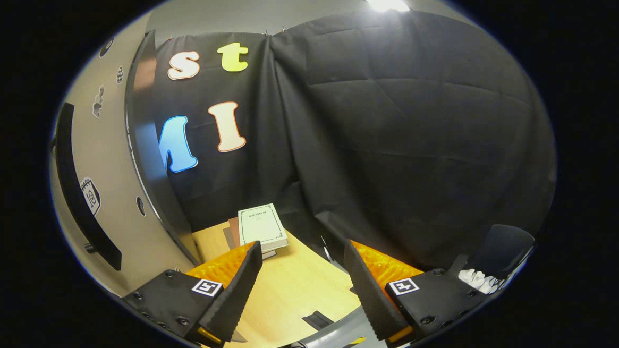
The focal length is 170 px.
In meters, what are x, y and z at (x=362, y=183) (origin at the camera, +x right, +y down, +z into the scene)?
(0.251, 0.048, 0.777)

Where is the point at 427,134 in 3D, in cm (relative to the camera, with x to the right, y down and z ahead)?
(46.4, -17.5, 53.5)

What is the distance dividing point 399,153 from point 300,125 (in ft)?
1.671

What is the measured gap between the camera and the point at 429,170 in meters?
0.572

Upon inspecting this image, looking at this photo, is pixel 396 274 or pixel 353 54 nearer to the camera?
pixel 396 274

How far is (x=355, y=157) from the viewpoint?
75.6 centimetres

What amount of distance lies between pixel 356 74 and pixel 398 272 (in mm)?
798

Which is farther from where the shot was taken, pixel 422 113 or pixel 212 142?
pixel 212 142

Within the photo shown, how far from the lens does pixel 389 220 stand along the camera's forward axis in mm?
740

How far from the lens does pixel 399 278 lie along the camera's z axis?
2.98 inches

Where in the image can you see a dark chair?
(503, 244)

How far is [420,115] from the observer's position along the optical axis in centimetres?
52.9

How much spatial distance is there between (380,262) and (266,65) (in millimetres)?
1073

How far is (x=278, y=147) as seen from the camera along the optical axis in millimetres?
914

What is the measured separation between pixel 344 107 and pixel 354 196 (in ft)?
1.601

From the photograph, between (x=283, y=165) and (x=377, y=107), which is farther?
(x=283, y=165)

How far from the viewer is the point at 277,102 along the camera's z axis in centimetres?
85.4

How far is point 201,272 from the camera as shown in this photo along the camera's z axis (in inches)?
3.03
